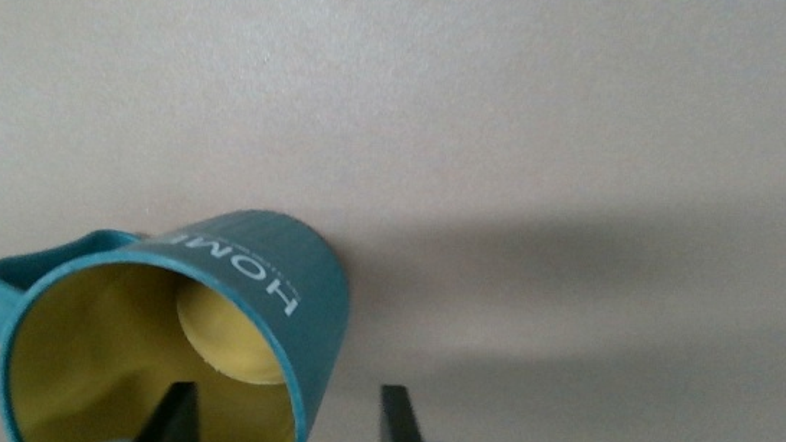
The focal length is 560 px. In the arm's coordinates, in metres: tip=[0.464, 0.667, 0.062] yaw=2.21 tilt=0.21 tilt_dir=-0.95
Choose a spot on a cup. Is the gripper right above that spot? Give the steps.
Cup: pixel (284, 274)
Spot straight below the gripper: (333, 341)
Gap right in the image: about -0.004 m
Gap up in the image: about 0.040 m
Image right, in the arm's axes = (cos(yaw), sin(yaw)) = (cos(2.21), sin(2.21)) = (-0.597, 0.803)
Image up, in the arm's axes = (-sin(yaw), cos(yaw)) = (-0.803, -0.597)
Move = gap right * image right + gap up * image up = -0.004 * (-0.597, 0.803) + 0.040 * (-0.803, -0.597) = (-0.030, -0.027) m
Goal = tip + move = (0.464, 0.667) + (-0.030, -0.027) = (0.434, 0.640) m
Distance to move = sqrt((-0.030)^2 + (-0.027)^2) = 0.040 m
Lined up (within 0.02 m)? 0.040 >= 0.02, so no
